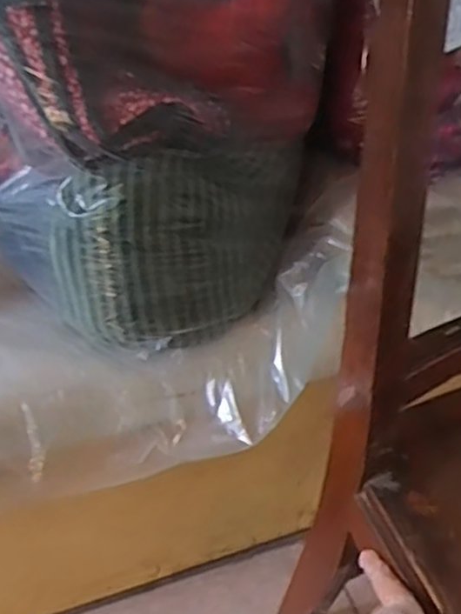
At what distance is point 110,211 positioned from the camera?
58.6 centimetres

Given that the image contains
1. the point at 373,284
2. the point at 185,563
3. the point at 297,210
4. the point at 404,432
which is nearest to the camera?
the point at 373,284

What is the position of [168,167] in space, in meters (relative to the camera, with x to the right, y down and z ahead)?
(-0.055, -0.124, 0.576)

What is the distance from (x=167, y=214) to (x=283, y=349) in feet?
0.610

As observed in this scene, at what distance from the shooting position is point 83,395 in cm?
63.1

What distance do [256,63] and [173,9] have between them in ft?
0.291

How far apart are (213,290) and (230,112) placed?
6.72 inches

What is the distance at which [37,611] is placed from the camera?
897mm

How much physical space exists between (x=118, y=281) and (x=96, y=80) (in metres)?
0.184

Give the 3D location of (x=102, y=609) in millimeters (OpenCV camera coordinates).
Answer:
(-170, 399, 932)

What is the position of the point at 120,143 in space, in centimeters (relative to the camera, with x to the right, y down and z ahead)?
(-9.7, -14.3, 56.7)

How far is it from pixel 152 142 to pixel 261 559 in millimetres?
650

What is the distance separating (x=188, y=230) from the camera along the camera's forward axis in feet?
1.988

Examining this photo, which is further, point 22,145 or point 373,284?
point 22,145

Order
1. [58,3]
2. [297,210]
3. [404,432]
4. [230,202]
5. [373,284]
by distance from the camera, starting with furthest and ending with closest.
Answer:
[297,210] > [230,202] > [404,432] > [58,3] > [373,284]

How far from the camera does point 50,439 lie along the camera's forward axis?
631 mm

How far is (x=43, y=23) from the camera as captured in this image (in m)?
0.518

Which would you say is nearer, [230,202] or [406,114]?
[406,114]

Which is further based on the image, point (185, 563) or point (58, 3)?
point (185, 563)

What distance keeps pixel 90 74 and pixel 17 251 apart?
0.680ft

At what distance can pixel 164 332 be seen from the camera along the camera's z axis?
63.1cm

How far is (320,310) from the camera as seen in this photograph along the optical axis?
671mm

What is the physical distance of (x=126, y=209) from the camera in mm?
583
